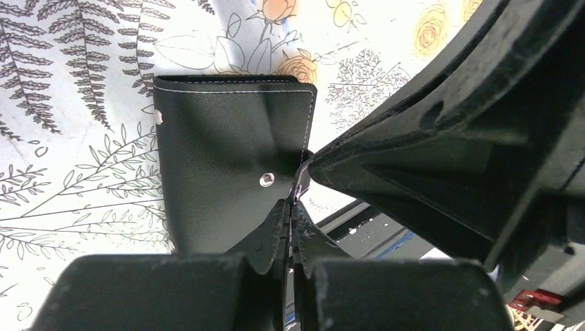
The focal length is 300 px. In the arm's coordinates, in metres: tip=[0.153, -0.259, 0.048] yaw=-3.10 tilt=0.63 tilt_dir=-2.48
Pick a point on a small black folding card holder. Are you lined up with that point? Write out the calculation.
Small black folding card holder: pixel (234, 129)
Going straight down, the gripper lands at: (269, 185)
Offset right in the picture ~ -0.017 m
Offset up in the picture ~ 0.037 m
Picture right, in the arm's axes = (cos(yaw), sin(yaw)) = (cos(-3.10), sin(-3.10)) = (-0.999, -0.042)
Picture up, in the arm's axes = (-sin(yaw), cos(yaw)) = (0.042, -0.999)
Move = offset right * picture right + offset up * picture up = -0.017 * (-0.999, -0.042) + 0.037 * (0.042, -0.999) = (0.019, -0.036) m
Target = tip + move = (0.153, -0.259) + (0.019, -0.036) = (0.172, -0.295) m
Distance to move = sqrt(0.019**2 + (-0.036)**2) = 0.041 m
Lined up (within 0.02 m)? 0.041 >= 0.02, so no
